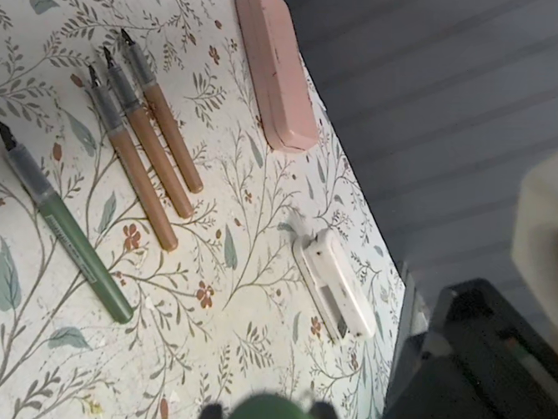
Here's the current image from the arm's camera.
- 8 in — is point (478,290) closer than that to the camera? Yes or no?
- Yes.
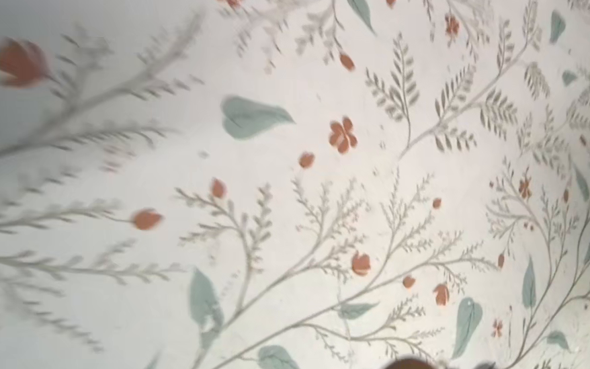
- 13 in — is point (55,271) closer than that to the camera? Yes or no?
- Yes.
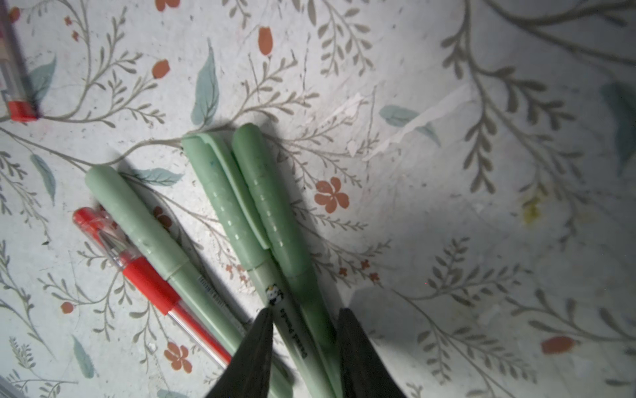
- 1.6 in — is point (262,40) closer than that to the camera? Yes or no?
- No.
